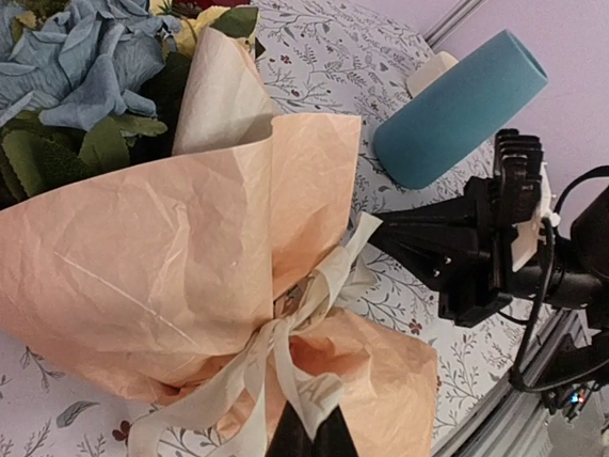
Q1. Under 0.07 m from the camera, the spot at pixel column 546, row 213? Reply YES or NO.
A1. NO

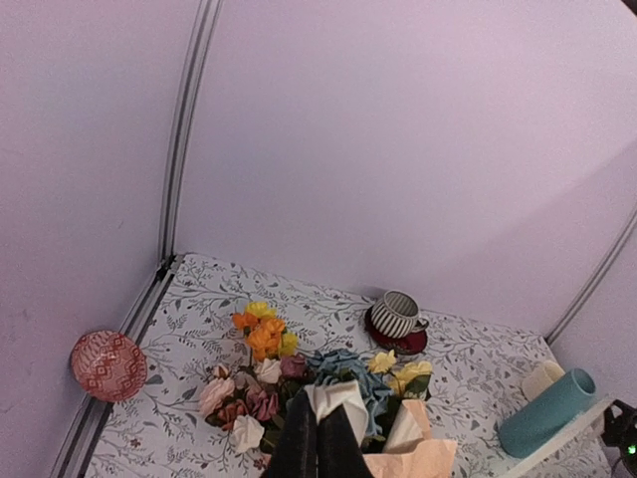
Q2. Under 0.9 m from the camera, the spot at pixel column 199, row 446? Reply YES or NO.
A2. YES

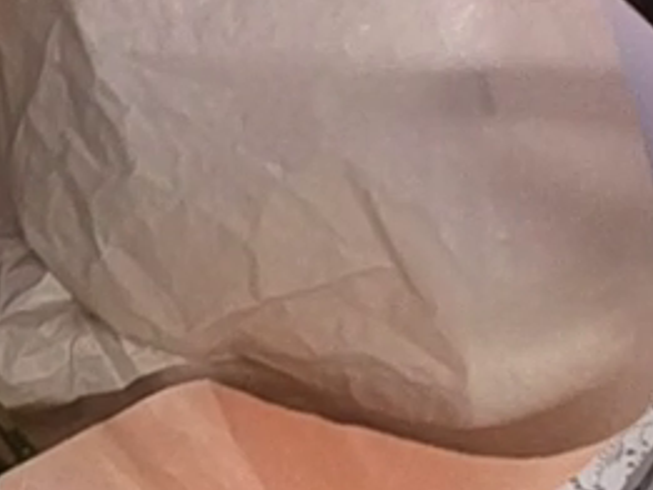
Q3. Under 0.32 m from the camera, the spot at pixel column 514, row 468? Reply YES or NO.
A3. YES

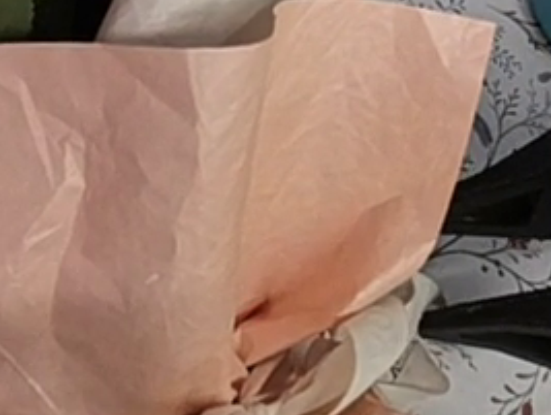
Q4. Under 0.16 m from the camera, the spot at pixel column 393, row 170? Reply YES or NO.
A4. NO

